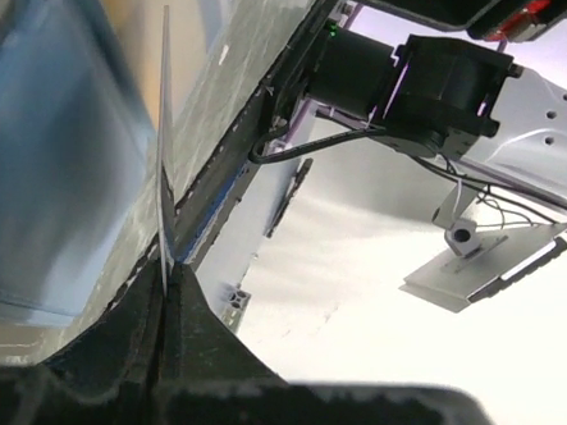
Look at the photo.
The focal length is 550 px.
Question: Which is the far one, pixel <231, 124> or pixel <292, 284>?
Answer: pixel <292, 284>

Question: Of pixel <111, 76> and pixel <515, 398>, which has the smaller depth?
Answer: pixel <111, 76>

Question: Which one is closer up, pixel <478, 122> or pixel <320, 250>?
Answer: pixel <478, 122>

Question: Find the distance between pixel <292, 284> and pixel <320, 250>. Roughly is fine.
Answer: 242 millimetres

